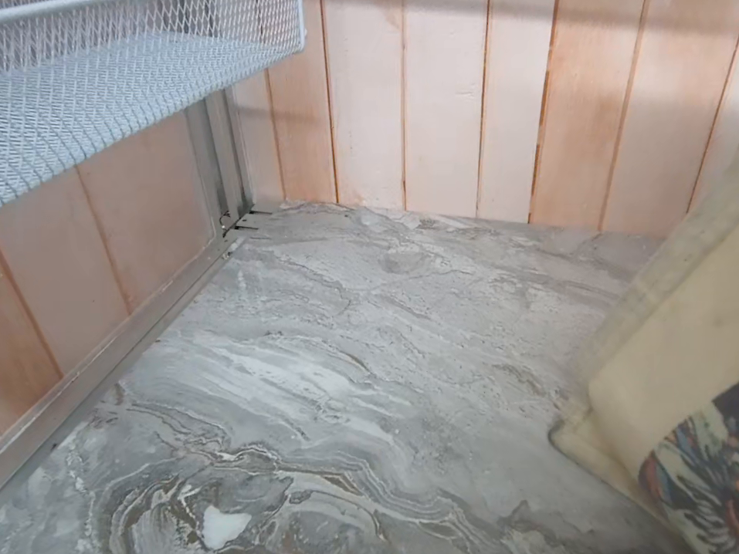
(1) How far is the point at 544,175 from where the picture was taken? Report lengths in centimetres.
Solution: About 44.2 cm
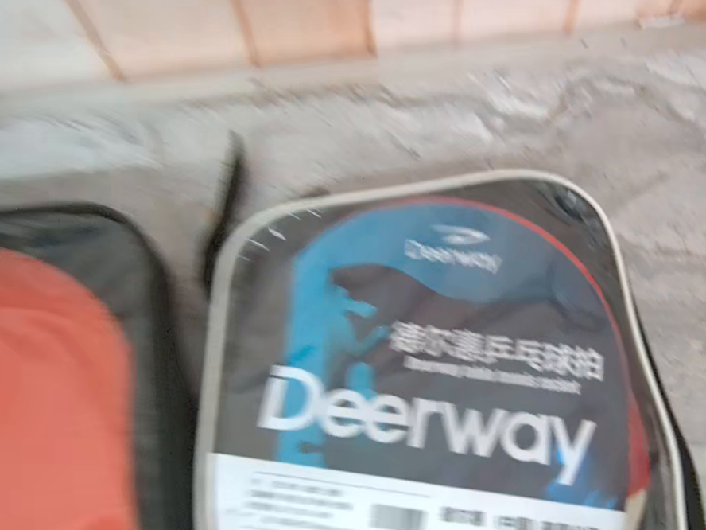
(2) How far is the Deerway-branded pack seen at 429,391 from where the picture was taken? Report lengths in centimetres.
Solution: About 18.4 cm
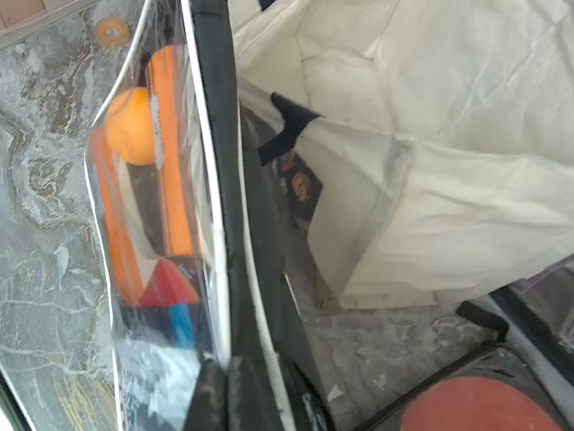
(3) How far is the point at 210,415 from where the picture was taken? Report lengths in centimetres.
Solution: About 7.2 cm
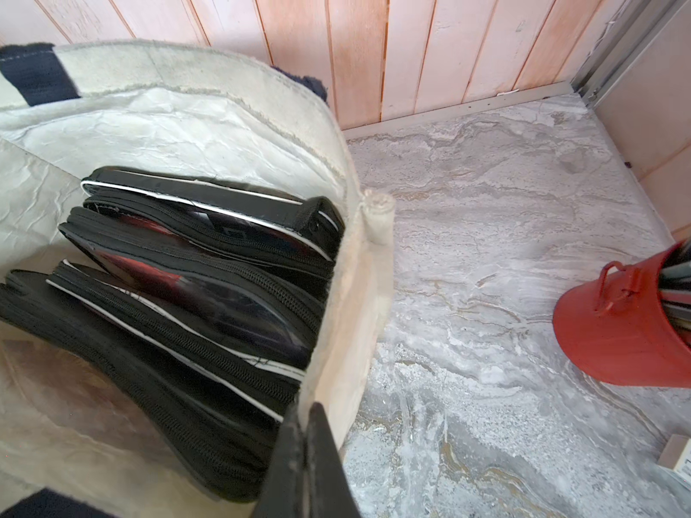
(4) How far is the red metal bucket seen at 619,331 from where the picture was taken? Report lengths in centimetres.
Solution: About 25.3 cm
